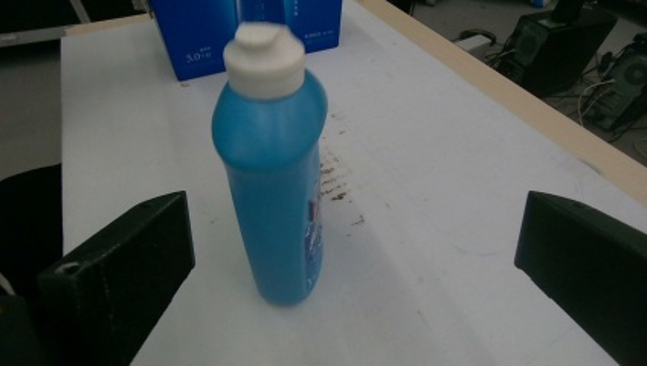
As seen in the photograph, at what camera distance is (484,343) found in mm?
238

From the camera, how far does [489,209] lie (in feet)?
1.042

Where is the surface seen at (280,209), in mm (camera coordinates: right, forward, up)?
(-21, 163, -13)

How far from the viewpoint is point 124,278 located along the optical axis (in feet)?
0.216

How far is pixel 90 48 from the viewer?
0.503 metres

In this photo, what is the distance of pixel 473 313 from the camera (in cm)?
25.2

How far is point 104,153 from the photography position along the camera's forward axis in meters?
0.354

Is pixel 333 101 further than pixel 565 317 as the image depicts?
Yes

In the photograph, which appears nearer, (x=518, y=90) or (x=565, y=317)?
(x=565, y=317)

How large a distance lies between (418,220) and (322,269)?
10.2cm

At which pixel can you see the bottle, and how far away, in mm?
[273, 176], 142 mm

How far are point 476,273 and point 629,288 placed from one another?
0.747 feet

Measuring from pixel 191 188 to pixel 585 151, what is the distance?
1.448 feet

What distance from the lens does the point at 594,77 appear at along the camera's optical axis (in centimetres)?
179.2

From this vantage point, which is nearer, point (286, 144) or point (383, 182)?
point (286, 144)

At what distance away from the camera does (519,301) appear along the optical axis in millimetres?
259

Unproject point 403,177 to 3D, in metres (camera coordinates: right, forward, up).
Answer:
(0.083, 0.342, 0.005)

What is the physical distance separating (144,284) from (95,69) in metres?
0.514
